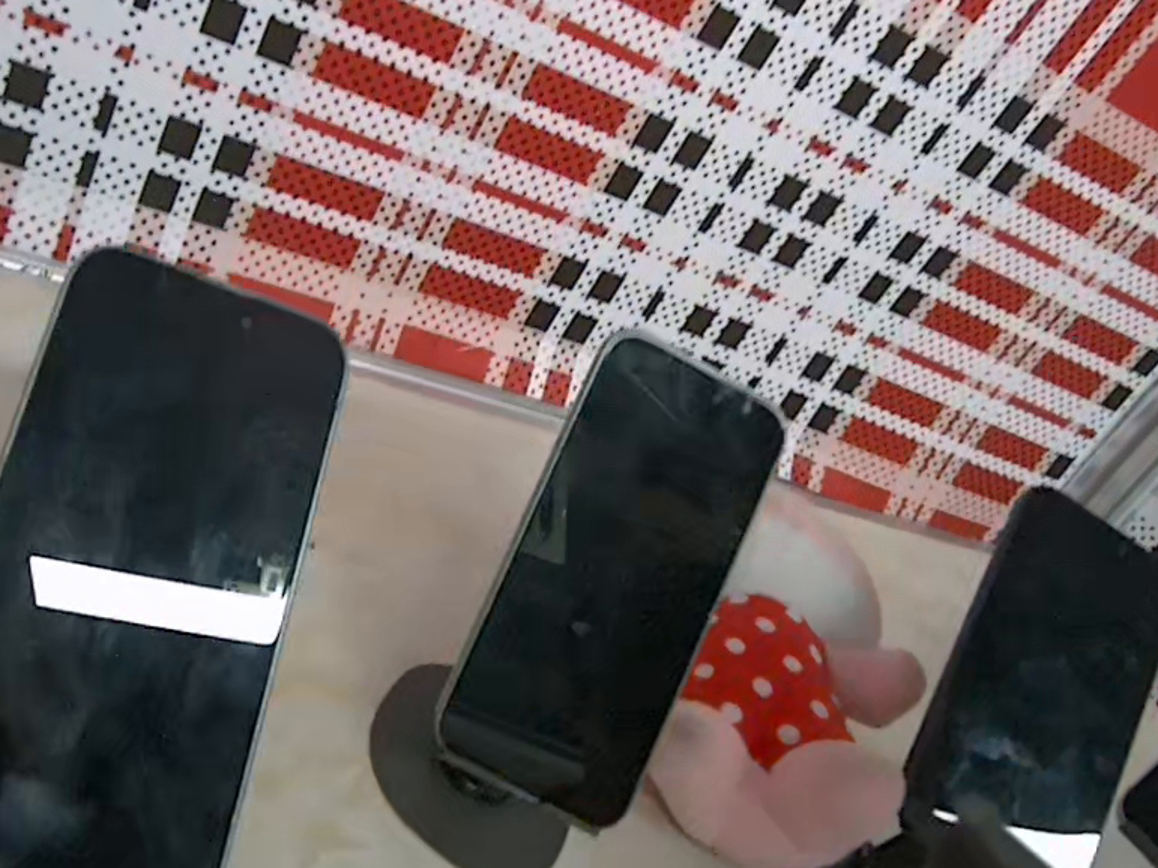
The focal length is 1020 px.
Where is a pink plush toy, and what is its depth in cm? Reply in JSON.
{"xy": [778, 715], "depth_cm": 40.1}
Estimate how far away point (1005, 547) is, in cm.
41.5
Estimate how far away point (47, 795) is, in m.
0.213
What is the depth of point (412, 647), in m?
0.425
